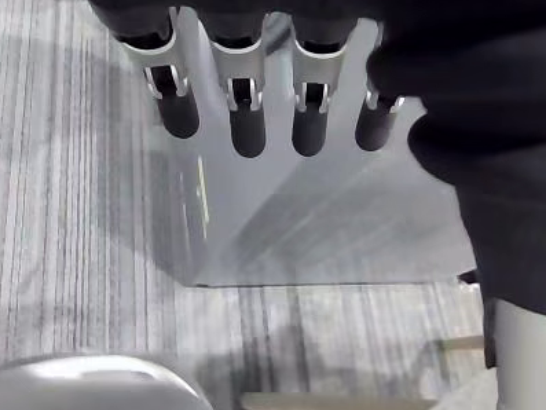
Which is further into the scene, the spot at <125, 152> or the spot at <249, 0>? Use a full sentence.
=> From the camera's viewpoint, the farther of the spot at <125, 152> and the spot at <249, 0> is the spot at <125, 152>.
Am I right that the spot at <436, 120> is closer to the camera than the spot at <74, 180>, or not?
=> Yes.
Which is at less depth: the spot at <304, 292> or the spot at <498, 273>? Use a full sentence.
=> Weighing the spot at <304, 292> against the spot at <498, 273> for camera distance, the nearer is the spot at <498, 273>.
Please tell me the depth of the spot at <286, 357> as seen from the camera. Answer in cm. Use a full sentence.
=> The depth at the spot at <286, 357> is 64.0 centimeters.
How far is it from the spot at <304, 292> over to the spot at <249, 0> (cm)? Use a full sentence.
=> The vector from the spot at <304, 292> to the spot at <249, 0> has a length of 64.3 centimeters.
